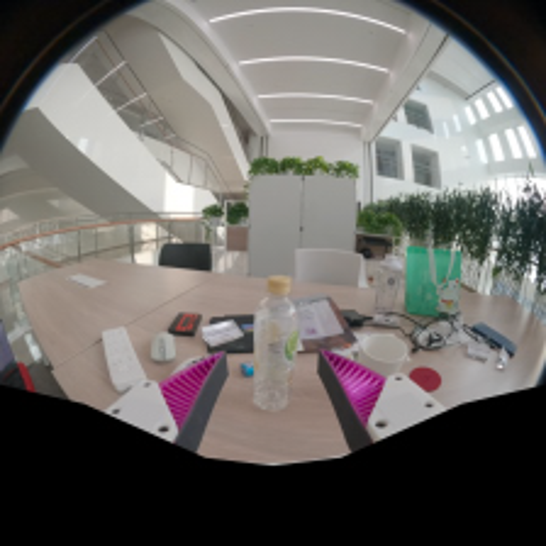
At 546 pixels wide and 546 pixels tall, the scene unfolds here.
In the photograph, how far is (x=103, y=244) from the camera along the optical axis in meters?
3.545

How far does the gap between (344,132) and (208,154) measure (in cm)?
513.8

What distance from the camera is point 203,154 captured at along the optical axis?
5.323 m

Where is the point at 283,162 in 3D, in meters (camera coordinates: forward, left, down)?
(3.008, -0.166, -1.706)

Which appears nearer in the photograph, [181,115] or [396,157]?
[181,115]

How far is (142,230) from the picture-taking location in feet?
12.764

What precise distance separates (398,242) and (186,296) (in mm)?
3318

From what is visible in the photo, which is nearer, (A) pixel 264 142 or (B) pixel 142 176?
(B) pixel 142 176

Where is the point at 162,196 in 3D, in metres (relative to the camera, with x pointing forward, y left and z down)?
(3.681, 2.236, -1.523)

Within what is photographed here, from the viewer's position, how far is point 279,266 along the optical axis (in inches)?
125.64

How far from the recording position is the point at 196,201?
4.981 metres

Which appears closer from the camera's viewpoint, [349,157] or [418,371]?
[418,371]

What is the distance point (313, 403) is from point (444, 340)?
47.3cm

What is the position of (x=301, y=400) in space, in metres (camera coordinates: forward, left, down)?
(0.325, -0.049, 0.228)

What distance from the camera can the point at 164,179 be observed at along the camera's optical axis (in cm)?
368.8

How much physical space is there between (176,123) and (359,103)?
580.7 centimetres

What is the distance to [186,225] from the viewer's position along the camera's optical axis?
479.7 centimetres

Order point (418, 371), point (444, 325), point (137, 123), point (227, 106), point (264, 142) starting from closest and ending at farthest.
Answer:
point (418, 371)
point (444, 325)
point (137, 123)
point (227, 106)
point (264, 142)

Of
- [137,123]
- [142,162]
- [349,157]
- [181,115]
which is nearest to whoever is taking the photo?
[142,162]

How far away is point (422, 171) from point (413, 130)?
1640mm

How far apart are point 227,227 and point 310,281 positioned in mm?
2477

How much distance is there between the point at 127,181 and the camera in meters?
2.702

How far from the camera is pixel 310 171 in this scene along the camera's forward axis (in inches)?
116.59
